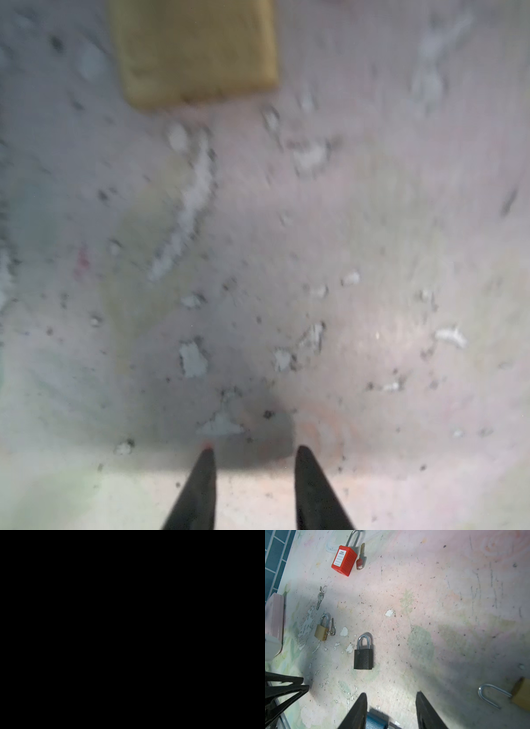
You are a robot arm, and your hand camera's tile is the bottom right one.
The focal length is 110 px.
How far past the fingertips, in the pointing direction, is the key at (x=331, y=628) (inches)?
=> ~6.1 in
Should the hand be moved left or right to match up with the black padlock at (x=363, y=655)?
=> Left
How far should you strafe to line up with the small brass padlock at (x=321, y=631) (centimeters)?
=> 14.2 cm left
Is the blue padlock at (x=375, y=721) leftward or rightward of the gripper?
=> Left
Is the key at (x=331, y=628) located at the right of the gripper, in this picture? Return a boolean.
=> False
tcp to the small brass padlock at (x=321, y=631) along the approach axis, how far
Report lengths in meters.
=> ~0.154 m
